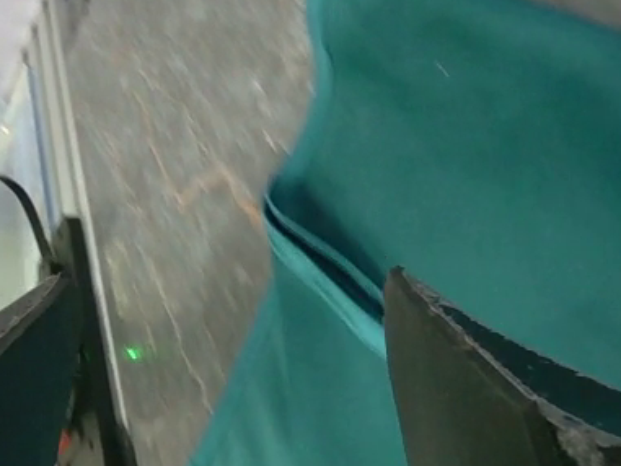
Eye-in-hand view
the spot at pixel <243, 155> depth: 12 in
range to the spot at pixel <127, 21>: 16 in
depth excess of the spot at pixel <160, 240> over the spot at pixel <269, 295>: 3 in
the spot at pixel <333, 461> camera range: 9 in
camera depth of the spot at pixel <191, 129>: 13 in
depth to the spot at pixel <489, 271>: 8 in
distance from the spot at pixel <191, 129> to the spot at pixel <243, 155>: 2 in
